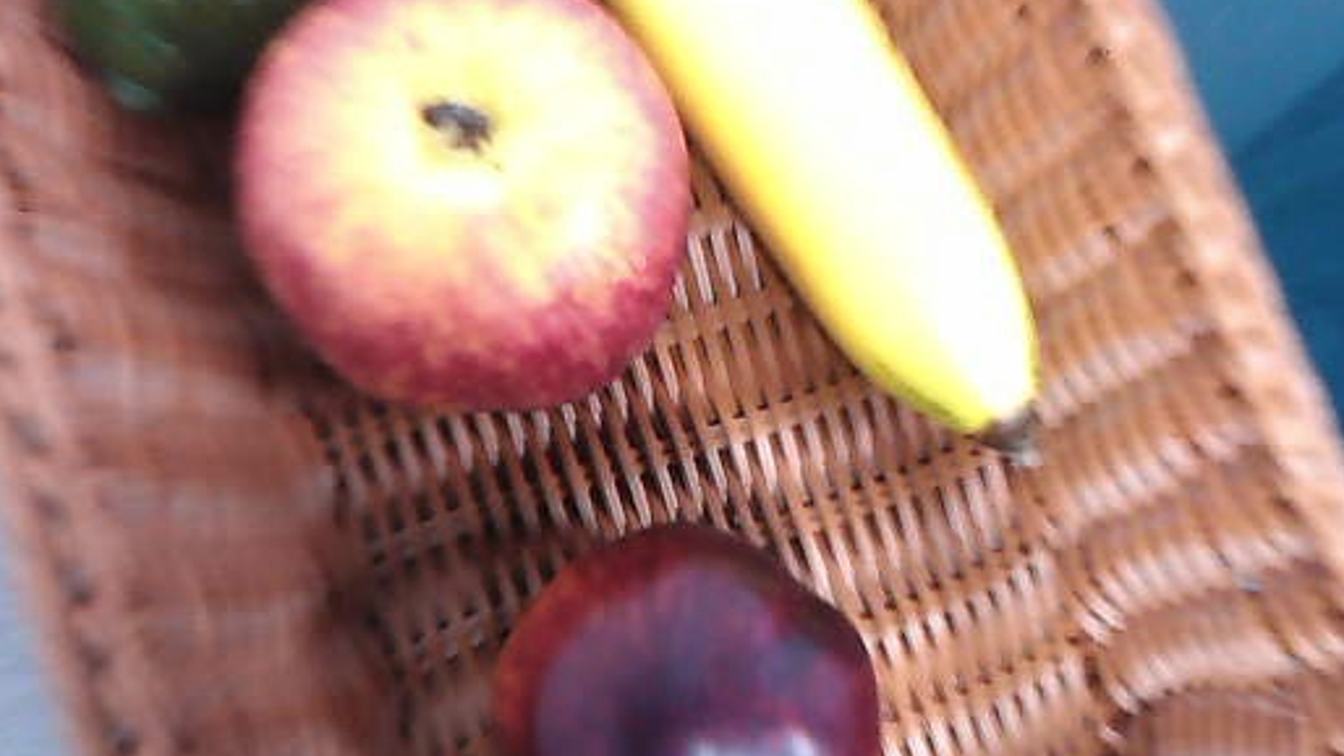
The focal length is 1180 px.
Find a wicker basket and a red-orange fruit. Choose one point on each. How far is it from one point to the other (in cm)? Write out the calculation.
Wicker basket: at (1164, 634), depth: about 22.7 cm
Red-orange fruit: at (461, 179), depth: about 17.1 cm
Offset in the image plane: about 13.8 cm
Depth offset = 22.7 - 17.1 = 5.6 cm
Distance = sqrt(offset in the image plane^2 + depth offset^2) = sqrt(13.8^2 + 5.6^2) = 14.9 cm
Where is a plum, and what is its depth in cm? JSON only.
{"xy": [686, 715], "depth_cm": 17.1}
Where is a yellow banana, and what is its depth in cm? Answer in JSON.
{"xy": [811, 137], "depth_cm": 20.9}
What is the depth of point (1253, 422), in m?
0.200
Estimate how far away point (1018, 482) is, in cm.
24.5
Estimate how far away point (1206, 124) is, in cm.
27.3
